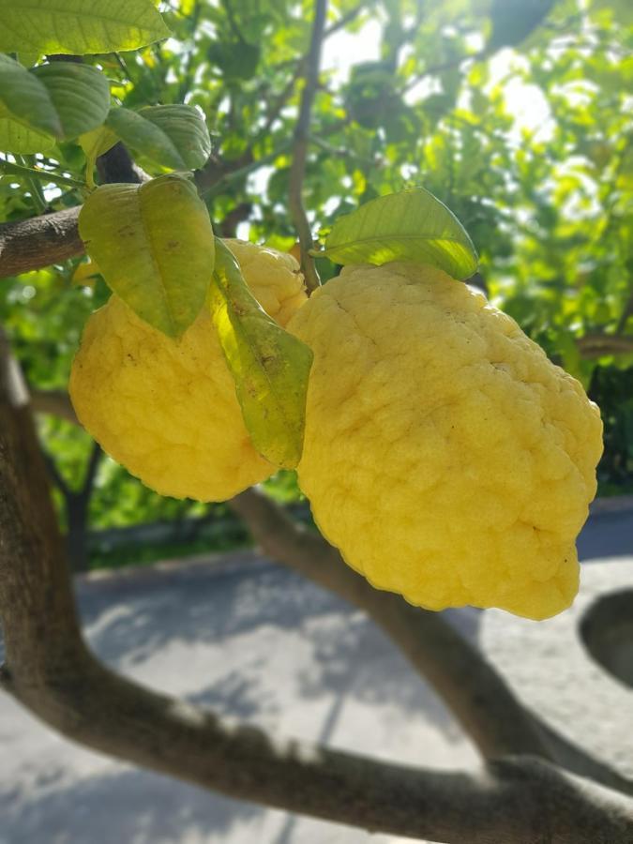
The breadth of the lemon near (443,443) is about 0.121 meters.
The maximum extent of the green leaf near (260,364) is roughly 0.099 meters.
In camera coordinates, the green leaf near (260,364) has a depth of 0.507 meters.
